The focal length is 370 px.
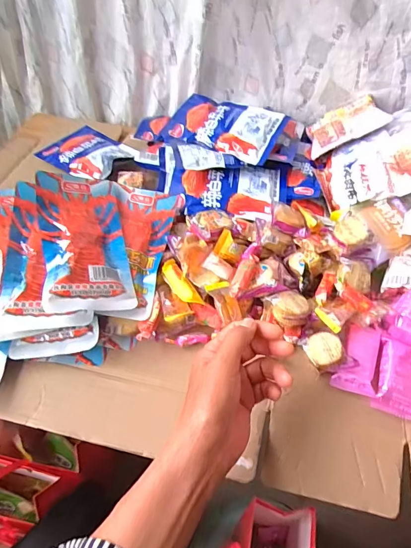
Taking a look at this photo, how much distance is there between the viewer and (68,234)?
1.455ft

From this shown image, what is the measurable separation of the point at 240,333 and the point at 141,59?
566mm

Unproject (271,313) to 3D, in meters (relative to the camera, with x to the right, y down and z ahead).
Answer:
(0.079, 0.048, 0.449)

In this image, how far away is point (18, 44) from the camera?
27.59 inches

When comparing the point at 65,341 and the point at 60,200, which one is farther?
the point at 60,200

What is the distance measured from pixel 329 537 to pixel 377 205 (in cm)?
60.2

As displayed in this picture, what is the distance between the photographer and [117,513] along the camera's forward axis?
0.27m

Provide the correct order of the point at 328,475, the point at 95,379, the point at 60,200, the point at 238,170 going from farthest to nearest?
1. the point at 238,170
2. the point at 60,200
3. the point at 95,379
4. the point at 328,475

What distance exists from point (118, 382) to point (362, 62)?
60.3 centimetres

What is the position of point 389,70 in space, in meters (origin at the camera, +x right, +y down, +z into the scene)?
(0.294, -0.324, 0.597)

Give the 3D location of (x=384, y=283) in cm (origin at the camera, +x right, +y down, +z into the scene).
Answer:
(23.1, 1.2, 48.2)

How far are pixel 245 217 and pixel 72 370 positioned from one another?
0.30 metres

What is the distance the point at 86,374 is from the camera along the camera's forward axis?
418mm

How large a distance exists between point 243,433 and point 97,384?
0.601ft

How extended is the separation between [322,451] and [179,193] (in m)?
0.38

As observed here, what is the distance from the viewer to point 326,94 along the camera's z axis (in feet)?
2.10

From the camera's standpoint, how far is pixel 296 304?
438 mm

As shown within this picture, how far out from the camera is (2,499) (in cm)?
57.2

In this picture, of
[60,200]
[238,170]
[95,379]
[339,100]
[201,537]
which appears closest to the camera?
[95,379]

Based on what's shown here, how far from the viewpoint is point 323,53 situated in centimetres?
59.9

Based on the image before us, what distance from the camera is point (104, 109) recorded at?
74.0 centimetres

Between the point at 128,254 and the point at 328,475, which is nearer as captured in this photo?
the point at 328,475
